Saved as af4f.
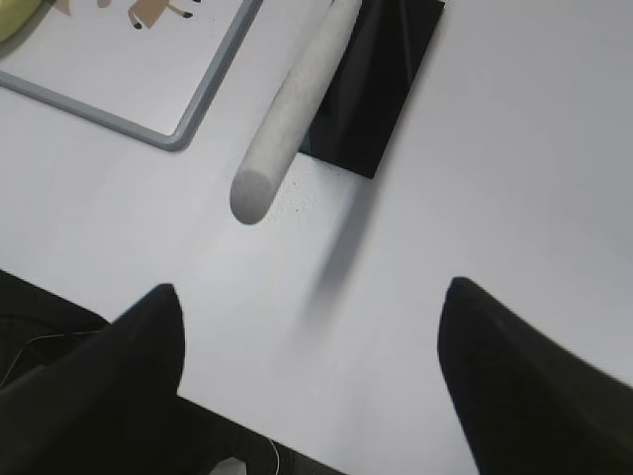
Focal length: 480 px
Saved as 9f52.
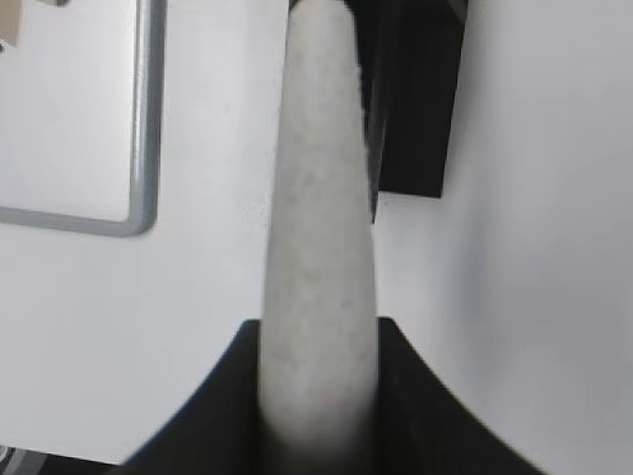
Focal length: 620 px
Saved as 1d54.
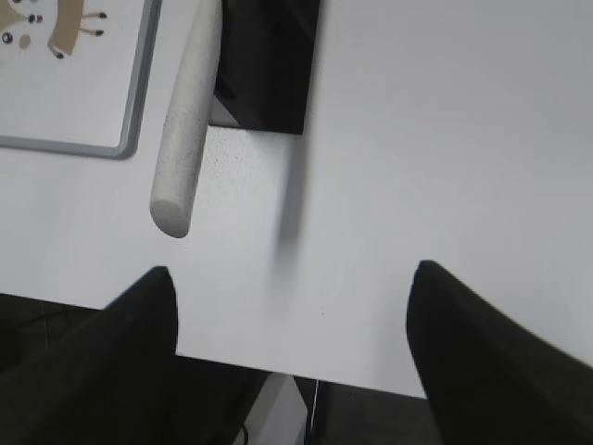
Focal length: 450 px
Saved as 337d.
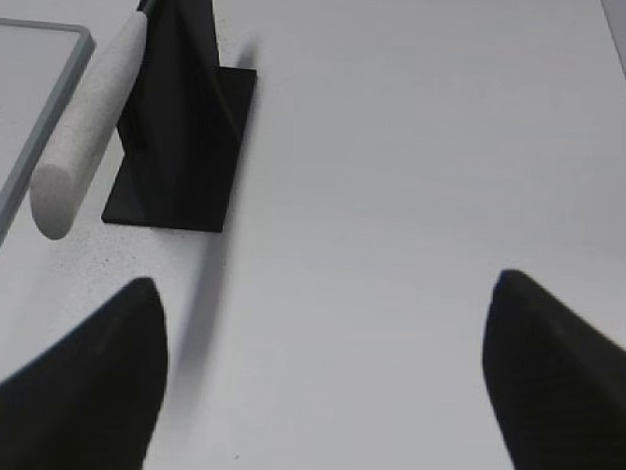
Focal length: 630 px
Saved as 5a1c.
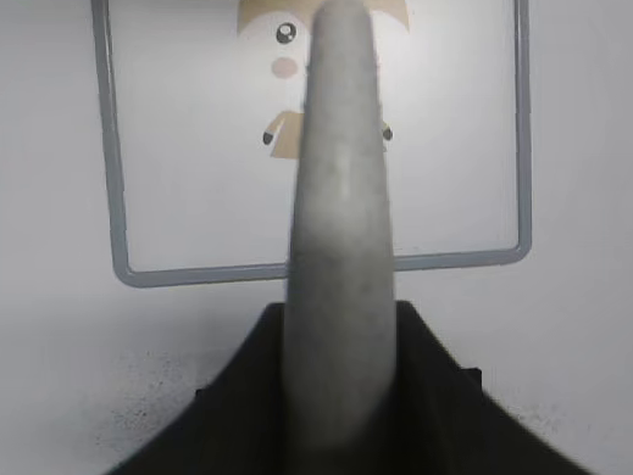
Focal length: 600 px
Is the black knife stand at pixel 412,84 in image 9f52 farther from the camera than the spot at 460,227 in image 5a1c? No
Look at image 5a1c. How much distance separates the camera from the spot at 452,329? 0.331 meters
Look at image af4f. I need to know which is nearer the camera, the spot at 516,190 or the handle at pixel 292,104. The handle at pixel 292,104
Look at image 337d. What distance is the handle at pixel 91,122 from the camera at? 0.270 meters
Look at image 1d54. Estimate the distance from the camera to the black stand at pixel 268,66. 0.338 meters
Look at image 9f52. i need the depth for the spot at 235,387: 0.091 meters
